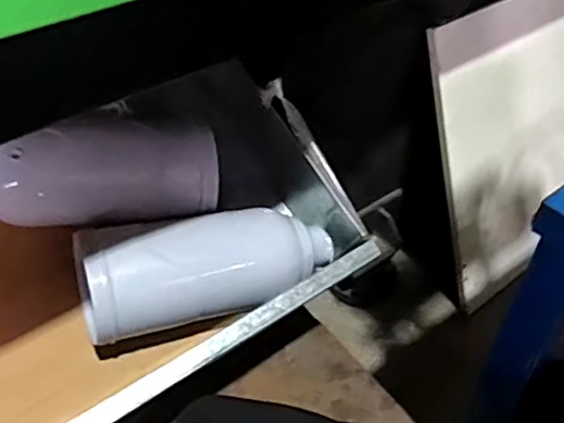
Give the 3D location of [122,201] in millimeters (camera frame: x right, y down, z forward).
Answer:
(-224, -13, 888)

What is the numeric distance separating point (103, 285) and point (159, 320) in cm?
9.1

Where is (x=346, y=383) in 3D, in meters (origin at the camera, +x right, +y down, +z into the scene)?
(0.106, 0.283, 0.992)

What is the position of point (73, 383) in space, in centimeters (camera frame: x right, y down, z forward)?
(-28.6, 23.7, 85.9)

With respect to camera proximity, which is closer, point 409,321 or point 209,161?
point 209,161

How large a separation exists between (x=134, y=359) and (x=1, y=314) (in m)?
0.192

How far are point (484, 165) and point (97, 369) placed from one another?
2.551ft

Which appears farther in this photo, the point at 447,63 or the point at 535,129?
the point at 535,129

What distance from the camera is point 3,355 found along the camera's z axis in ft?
2.785

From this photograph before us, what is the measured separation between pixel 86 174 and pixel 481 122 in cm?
71.1

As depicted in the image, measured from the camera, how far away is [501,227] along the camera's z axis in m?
1.236

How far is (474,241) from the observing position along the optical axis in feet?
3.958

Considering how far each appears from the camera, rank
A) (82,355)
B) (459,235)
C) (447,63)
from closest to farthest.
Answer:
(82,355), (447,63), (459,235)

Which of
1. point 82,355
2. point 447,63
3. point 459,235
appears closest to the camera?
point 82,355

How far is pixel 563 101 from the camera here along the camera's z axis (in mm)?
1257

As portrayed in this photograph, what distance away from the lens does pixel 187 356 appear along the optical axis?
2.516 feet

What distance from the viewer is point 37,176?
0.848 metres

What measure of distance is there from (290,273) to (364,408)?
0.255 meters

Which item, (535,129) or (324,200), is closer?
(324,200)

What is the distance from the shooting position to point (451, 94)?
105.9 centimetres

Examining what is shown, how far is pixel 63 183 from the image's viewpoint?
86.1 centimetres

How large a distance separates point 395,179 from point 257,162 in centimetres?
38.0

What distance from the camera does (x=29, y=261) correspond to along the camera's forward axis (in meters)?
0.899
